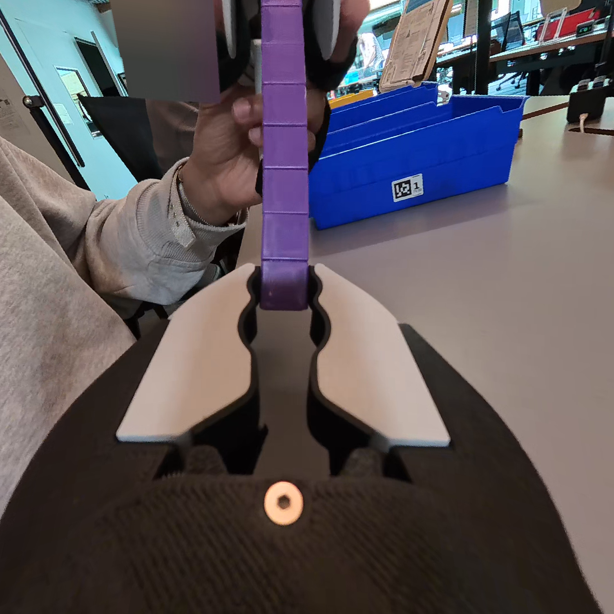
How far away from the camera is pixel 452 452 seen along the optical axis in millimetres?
67

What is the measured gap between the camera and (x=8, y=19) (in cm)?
278.3

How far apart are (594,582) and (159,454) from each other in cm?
17.1

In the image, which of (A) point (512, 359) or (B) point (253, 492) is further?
(A) point (512, 359)

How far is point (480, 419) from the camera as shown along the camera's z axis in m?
0.07

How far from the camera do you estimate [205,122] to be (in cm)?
20.7

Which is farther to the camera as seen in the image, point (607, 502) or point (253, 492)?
point (607, 502)

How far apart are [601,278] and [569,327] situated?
68 millimetres

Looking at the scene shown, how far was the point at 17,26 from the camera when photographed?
289.5 cm

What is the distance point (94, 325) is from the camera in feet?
0.78

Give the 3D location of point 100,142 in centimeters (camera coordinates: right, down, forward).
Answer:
(-275.0, -218.7, 384.1)

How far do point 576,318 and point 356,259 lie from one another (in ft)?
0.67

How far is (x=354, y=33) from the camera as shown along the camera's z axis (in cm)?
15.8

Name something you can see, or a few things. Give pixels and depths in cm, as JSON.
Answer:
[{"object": "grey sleeve", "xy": [153, 234], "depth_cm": 26.5}, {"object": "stand", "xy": [422, 11], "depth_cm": 100.7}, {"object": "grey table", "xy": [520, 275], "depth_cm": 28.4}, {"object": "long purple segmented bar", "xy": [283, 113], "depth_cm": 12.4}, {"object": "blue bin", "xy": [418, 161], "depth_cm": 41.1}]

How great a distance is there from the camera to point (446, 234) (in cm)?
37.3

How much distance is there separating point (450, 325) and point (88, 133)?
5016 millimetres

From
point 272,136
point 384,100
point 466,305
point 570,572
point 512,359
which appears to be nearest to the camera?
point 570,572

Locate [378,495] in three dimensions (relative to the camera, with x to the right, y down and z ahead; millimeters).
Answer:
(11, 31, 55)
